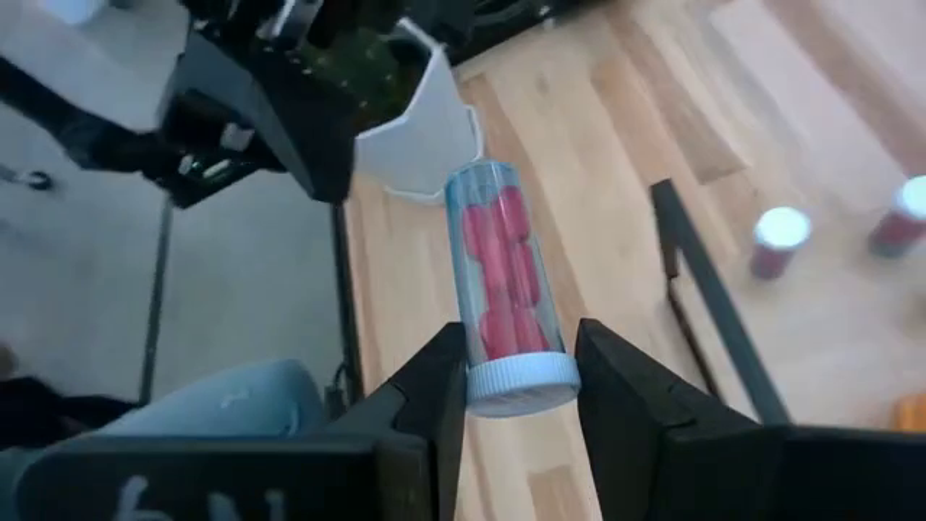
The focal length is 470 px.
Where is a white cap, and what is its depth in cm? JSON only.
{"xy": [783, 226], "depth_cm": 28.1}
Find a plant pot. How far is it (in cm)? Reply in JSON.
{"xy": [415, 149], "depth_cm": 43.3}
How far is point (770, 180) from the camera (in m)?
0.398
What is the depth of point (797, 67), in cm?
42.6
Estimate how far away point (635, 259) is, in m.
0.417
